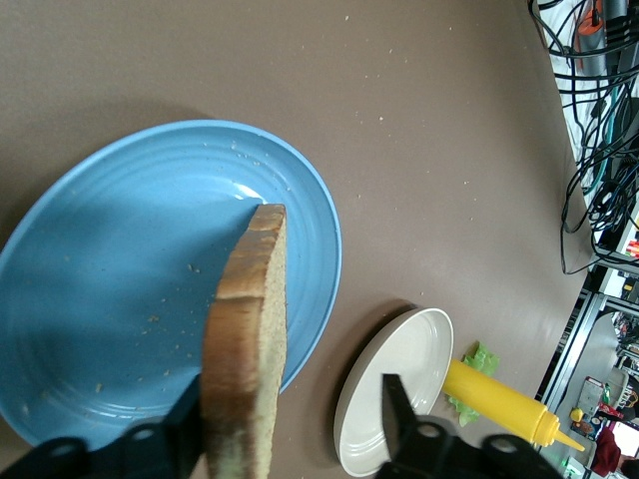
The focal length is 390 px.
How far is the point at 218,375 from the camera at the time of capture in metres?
0.106

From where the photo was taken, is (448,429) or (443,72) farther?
(443,72)

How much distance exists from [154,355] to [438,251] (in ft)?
1.079

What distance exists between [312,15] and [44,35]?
14.6 cm

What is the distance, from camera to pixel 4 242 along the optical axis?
0.540 feet

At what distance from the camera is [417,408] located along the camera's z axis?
50.0 cm

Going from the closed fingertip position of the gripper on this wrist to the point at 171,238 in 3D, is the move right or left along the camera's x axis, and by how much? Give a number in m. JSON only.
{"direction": "left", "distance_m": 0.072}

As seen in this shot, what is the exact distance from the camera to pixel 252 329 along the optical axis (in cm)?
10.9

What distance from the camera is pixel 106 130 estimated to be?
179 millimetres

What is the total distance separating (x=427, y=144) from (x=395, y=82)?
0.078m

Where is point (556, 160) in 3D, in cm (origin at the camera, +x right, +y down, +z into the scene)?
(39.8, -14.3, 65.3)

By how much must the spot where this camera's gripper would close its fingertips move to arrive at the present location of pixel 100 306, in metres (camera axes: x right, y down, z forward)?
(-0.101, -0.031, 0.027)

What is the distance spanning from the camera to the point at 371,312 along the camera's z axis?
1.269 ft

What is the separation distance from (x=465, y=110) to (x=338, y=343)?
268 mm

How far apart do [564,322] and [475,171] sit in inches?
38.21

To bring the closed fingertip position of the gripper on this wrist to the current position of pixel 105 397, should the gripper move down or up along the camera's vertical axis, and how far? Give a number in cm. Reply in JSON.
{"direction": "down", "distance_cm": 2.0}

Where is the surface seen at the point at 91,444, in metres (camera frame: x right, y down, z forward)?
(-0.120, 0.104, 0.199)

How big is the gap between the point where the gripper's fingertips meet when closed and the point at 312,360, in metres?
0.182

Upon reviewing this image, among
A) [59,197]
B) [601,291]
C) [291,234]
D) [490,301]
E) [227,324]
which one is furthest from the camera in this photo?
[601,291]

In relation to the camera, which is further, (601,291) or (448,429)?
(601,291)

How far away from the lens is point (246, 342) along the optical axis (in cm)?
10.7

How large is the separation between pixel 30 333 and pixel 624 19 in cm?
79.9

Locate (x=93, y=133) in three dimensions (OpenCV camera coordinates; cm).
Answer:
(-10.5, -5.1, 17.6)

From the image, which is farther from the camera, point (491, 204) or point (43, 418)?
point (491, 204)

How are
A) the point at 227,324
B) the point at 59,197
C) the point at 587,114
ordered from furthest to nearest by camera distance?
the point at 587,114
the point at 59,197
the point at 227,324

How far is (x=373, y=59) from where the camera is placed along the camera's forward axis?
28.5cm

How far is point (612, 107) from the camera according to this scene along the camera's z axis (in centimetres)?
73.9
